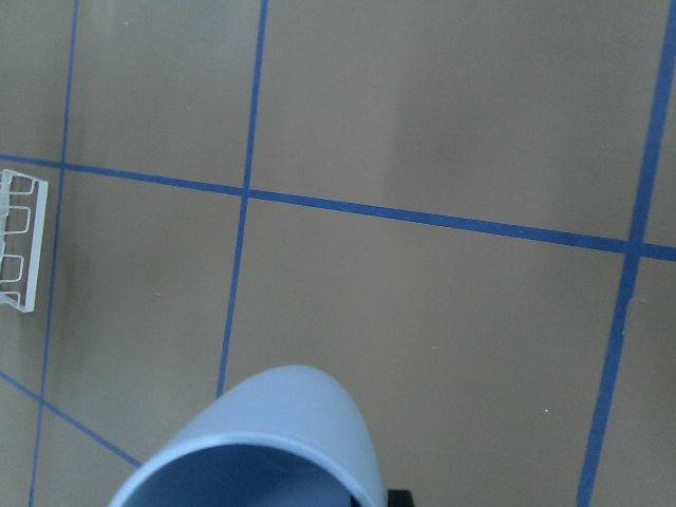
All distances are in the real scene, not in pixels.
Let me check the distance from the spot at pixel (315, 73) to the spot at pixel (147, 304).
38.3 centimeters

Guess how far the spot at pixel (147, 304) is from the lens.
67.1 centimeters

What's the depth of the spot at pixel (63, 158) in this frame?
72.4 centimeters

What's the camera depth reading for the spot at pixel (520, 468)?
40.8 centimeters

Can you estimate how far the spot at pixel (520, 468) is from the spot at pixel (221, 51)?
55.3 centimeters

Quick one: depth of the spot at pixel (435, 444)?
44.9 centimeters

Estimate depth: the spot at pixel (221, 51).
59.6 centimeters

